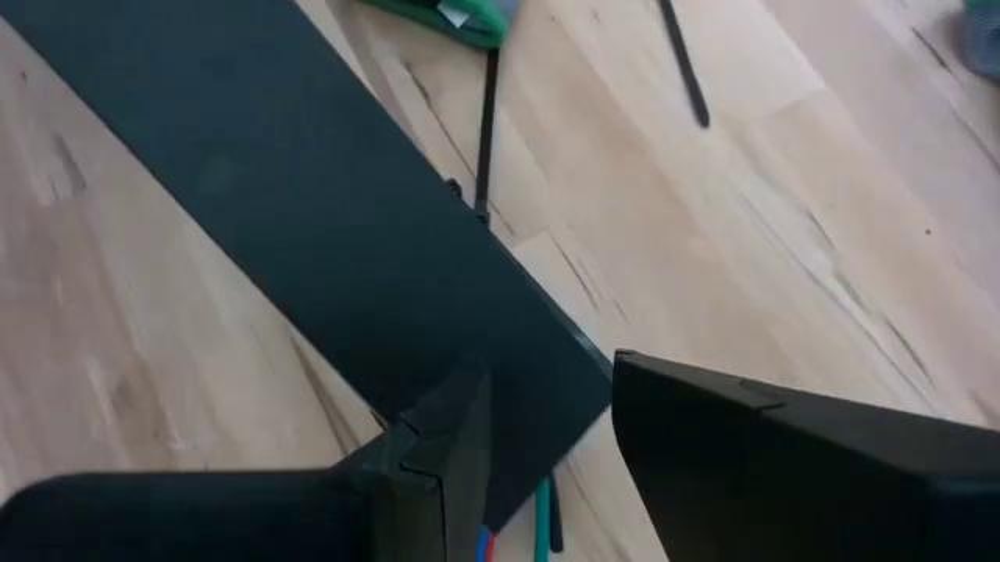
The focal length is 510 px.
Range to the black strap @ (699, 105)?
21.5 centimeters
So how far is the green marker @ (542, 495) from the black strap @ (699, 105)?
17.0 centimeters
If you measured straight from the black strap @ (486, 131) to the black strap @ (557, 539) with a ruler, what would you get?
15.5 centimeters
